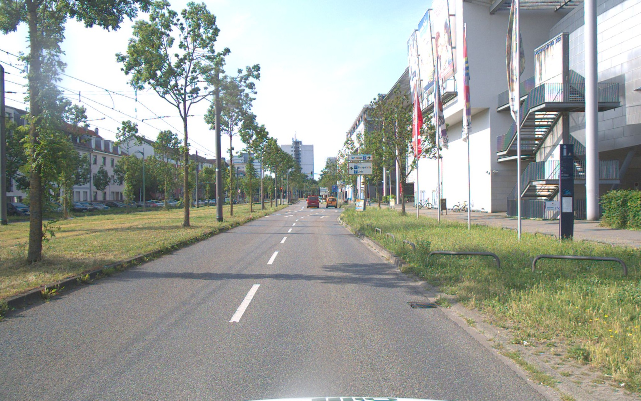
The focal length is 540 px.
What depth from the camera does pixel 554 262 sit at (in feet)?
36.6

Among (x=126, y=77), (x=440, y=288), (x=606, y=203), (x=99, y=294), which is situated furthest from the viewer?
(x=606, y=203)

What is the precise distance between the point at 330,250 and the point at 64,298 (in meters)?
9.11

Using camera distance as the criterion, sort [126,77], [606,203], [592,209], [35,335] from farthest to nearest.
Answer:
[592,209]
[606,203]
[126,77]
[35,335]

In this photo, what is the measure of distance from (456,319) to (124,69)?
63.0ft

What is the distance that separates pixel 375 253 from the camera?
1557 centimetres

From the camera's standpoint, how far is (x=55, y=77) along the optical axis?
35.3ft

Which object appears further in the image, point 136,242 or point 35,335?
point 136,242

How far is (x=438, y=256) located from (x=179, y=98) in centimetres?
1506

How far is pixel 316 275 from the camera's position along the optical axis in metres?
11.0

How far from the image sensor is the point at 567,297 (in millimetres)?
7209

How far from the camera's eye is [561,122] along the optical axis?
107 feet

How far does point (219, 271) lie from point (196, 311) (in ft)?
12.8

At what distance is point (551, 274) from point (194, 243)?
1209cm

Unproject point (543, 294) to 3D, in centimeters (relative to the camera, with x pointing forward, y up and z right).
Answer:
(741, -127, 299)

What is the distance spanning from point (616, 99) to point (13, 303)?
32.1 meters

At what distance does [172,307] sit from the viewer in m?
7.59

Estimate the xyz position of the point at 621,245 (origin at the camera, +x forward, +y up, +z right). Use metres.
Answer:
(13.45, -1.15, 7.37)

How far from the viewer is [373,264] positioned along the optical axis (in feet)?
42.4

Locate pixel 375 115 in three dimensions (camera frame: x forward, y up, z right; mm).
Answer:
(35819, 5150, 3315)

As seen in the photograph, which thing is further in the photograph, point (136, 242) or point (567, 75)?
point (567, 75)

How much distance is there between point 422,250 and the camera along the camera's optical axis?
44.3 ft
